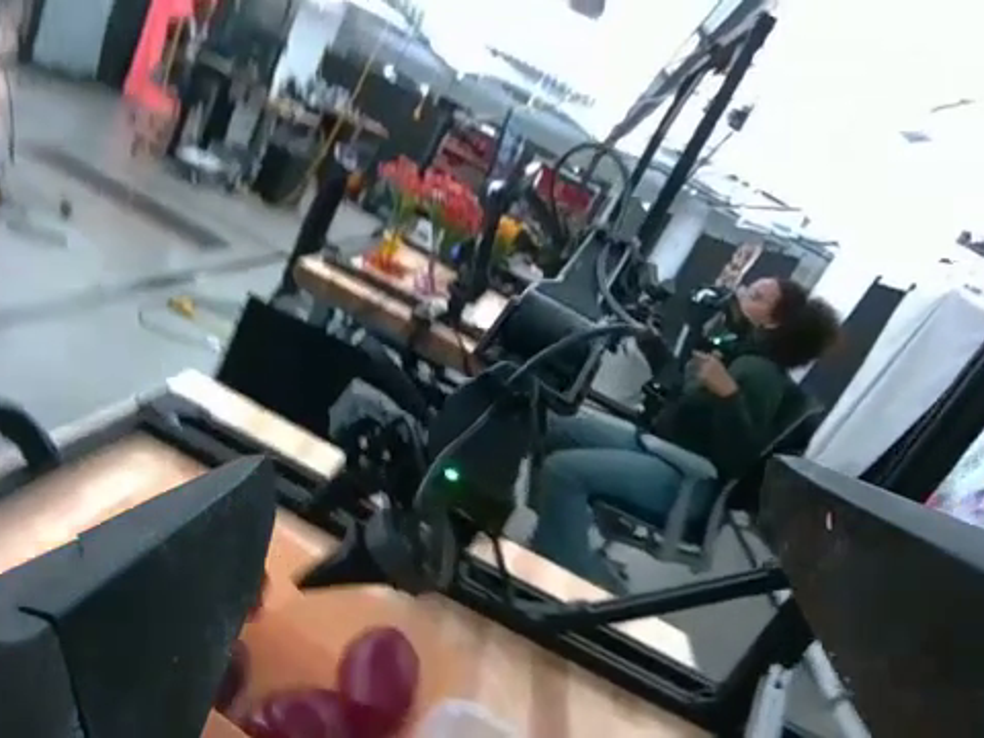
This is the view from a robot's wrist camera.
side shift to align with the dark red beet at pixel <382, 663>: left: 7.4 cm
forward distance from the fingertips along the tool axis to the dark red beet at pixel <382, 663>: 30.2 cm
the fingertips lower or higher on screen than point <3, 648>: higher
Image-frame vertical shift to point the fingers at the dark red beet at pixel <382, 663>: down
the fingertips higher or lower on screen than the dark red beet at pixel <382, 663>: higher
